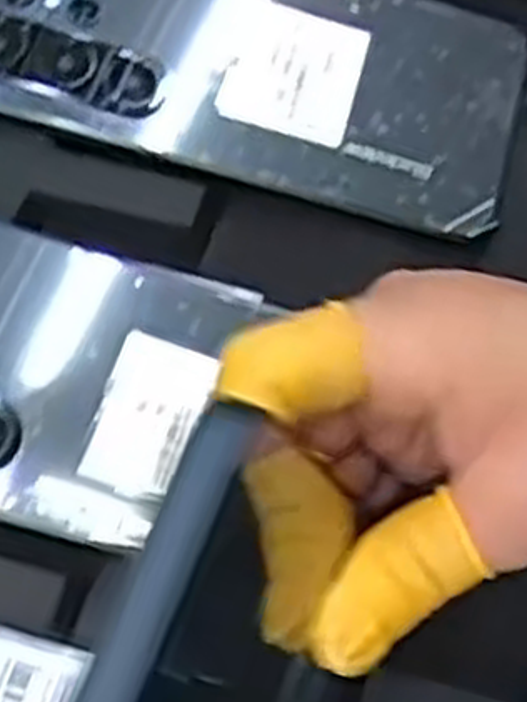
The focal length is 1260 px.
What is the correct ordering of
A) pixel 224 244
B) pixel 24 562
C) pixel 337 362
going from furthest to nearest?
1. pixel 224 244
2. pixel 24 562
3. pixel 337 362

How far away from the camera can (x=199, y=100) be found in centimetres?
37.4

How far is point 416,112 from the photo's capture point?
380 mm

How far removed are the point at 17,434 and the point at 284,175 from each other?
106 millimetres

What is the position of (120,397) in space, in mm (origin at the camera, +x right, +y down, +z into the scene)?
(-39, 13, 350)

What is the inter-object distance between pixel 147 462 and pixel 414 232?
103mm

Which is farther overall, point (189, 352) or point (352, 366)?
point (189, 352)

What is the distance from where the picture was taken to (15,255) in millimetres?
356

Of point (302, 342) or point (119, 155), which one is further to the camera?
point (119, 155)

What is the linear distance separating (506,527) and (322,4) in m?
0.200

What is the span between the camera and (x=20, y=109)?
0.370m

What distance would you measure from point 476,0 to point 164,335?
15.8 centimetres

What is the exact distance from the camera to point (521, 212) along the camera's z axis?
36.4 centimetres

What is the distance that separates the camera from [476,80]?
0.384m

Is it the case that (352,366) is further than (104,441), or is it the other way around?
(104,441)

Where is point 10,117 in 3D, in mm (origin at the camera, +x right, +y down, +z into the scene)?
(-73, -68, 371)

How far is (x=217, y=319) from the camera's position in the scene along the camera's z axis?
357mm

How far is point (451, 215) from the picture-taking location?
0.370m

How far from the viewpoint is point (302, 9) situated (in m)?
0.386

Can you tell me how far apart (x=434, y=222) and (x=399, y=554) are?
0.139m

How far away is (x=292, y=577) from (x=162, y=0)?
0.198 metres

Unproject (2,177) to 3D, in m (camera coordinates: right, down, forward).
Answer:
(-0.076, -0.051, 0.376)

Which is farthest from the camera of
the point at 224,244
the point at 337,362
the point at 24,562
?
the point at 224,244
